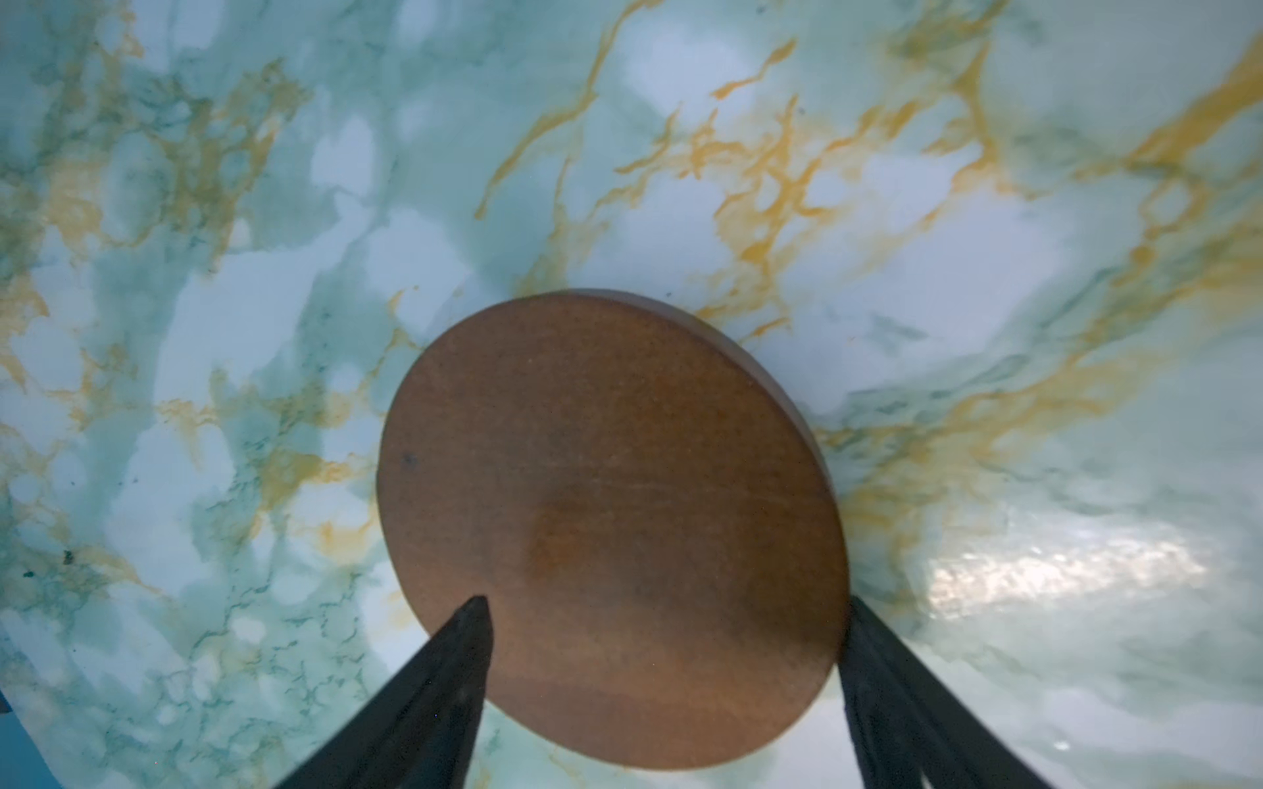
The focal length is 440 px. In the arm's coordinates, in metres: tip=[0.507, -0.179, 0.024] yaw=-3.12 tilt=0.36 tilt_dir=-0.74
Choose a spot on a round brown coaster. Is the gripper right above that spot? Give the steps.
Round brown coaster: at (609, 520)
Going straight down, the gripper lands at: (654, 621)
Offset right in the picture ≈ -0.009 m
Offset up in the picture ≈ 0.022 m
Picture right, in the arm's axes = (cos(yaw), sin(yaw)) = (cos(-3.12), sin(-3.12)) = (-1.000, -0.022)
Picture up, in the arm's axes = (-sin(yaw), cos(yaw)) = (0.022, -1.000)
Move = offset right × picture right + offset up × picture up = -0.009 × (-1.000, -0.022) + 0.022 × (0.022, -1.000) = (0.009, -0.022) m
Target = tip + move = (0.507, -0.179) + (0.009, -0.022) = (0.516, -0.201) m
Length of the move = √(0.009² + (-0.022)²) = 0.024 m
Lined up (within 0.02 m)? 0.024 ≥ 0.02, so no
